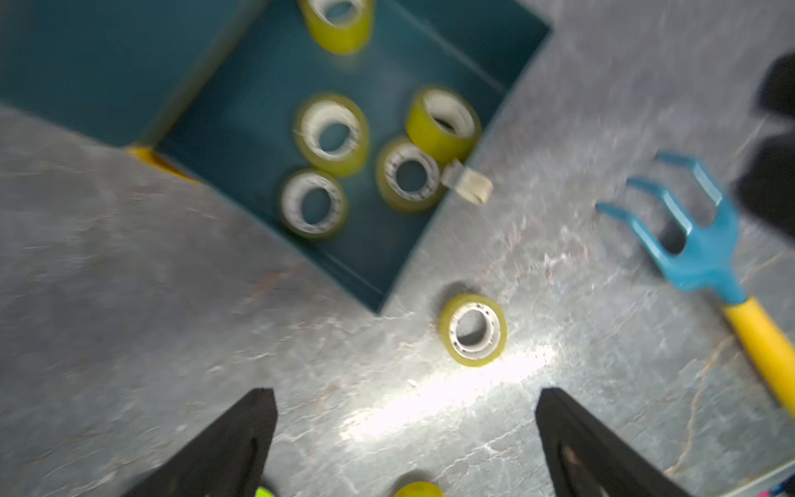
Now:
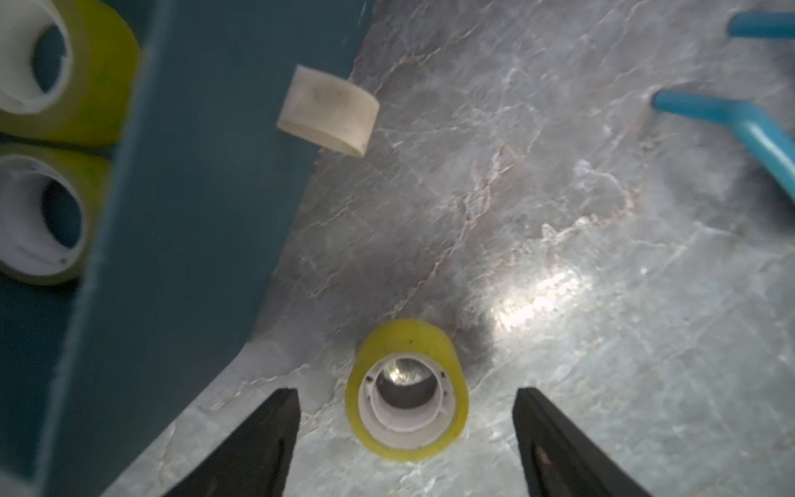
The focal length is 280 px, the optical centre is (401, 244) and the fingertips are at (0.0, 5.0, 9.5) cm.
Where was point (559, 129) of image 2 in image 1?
[554, 211]
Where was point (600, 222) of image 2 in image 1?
[572, 258]
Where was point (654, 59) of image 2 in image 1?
[596, 189]
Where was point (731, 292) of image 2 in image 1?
[634, 304]
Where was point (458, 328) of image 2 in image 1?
[498, 303]
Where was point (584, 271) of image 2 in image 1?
[564, 282]
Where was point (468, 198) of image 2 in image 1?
[510, 235]
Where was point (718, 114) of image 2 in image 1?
[623, 216]
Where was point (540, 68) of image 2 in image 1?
[547, 183]
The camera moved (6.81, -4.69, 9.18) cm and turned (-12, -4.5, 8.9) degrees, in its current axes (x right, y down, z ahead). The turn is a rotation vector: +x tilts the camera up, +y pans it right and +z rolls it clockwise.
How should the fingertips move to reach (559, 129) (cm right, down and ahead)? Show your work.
Same point in image 1: (554, 211)
Lens distortion: small, but non-square pixels can throw off triangulation
Depth by eye ≈ 10.1 cm
Right of the camera ≈ 5.7 cm
Down from the camera ≈ -3.9 cm
Offset = (right, down, depth) - fingertips = (5.7, -3.9, 10.1) - (0.0, 5.0, 9.5) = (5.7, -8.9, 0.6) cm
Would closing now pinch that exact spot? no
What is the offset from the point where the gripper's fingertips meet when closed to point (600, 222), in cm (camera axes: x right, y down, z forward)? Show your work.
Same point in image 1: (572, 258)
Lens distortion: small
With the camera's turn undone = (572, 258) rotated by (12, 4.5, -8.9) degrees = (603, 168)
Parallax in y = 168 - 222 = -54 px
Pixels from centre = 168 - 244 = -76 px
Depth = (focal length · move down - pixels from centre · move ahead) / parallax = (280 · (-4.69) - (-76) · 9.18) / (-54) = (-1313.2 - (-697.68)) / (-54) = -615.52 / (-54) = 11.4 cm
Right of the camera = (x - centre x) · depth / focal length = (600 - 401) · 11.4 / 280 = 8.1 cm
Down from the camera = (y - centre y) · depth / focal length = (222 - 244) · 11.4 / 280 = -0.9 cm
Offset = (right, down, depth) - fingertips = (8.1, -0.9, 11.4) - (0.0, 5.0, 9.5) = (8.1, -5.9, 1.9) cm
Would closing now pinch that exact spot? no
